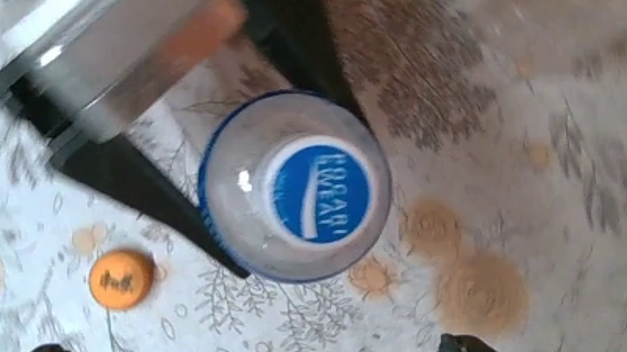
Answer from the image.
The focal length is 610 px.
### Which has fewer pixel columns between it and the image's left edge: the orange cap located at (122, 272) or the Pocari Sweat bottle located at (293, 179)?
the orange cap

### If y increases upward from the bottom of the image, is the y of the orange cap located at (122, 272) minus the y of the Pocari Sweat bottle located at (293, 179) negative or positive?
negative

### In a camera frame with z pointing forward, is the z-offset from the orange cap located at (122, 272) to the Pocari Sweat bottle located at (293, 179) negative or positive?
negative

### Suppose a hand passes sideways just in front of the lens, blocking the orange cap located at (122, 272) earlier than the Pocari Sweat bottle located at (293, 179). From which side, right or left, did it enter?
left

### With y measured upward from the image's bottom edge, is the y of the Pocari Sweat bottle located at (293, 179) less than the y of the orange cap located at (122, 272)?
no

